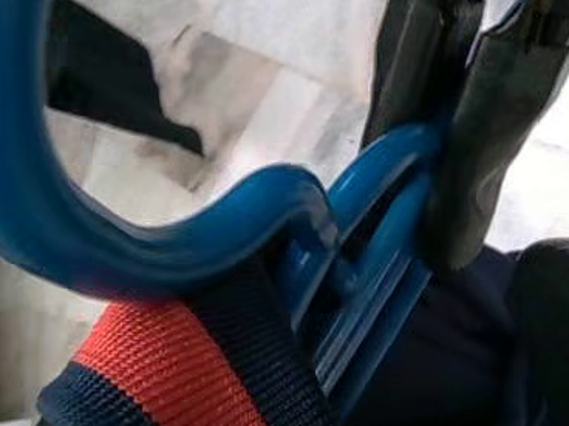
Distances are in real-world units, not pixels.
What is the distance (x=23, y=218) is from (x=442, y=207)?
0.277ft

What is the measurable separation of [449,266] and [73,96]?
0.861m

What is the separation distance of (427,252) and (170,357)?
81 millimetres

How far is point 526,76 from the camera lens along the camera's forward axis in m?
0.118

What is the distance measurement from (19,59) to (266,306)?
0.118ft

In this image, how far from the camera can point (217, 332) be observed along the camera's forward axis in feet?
0.224

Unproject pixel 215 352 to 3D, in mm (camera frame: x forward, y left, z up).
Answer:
(67, 7, -15)

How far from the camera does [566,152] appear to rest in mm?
834

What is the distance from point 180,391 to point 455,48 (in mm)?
98

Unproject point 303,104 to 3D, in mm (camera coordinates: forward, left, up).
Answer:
(1131, -36, 192)

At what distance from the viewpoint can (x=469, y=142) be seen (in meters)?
0.123

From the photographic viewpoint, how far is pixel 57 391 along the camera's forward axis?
0.067 m

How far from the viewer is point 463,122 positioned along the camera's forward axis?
0.124 metres

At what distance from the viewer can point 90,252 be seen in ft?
0.221

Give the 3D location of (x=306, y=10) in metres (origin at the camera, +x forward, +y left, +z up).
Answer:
(1.142, -0.042, 0.362)

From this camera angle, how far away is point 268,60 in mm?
1191

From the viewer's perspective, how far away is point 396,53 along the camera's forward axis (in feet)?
0.431

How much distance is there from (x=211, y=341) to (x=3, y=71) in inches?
1.31
